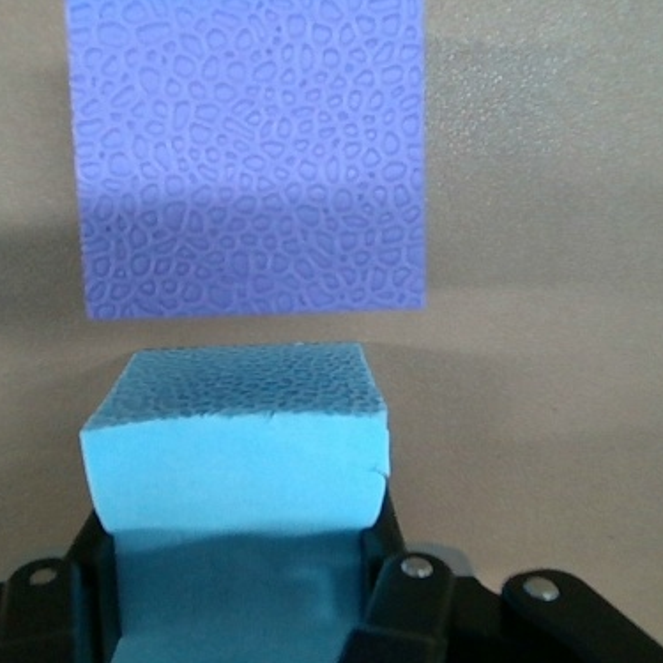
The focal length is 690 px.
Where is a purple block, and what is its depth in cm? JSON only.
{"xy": [248, 96], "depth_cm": 11.3}
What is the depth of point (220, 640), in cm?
13.2
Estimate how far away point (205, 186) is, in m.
0.115
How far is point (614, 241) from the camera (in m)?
0.176
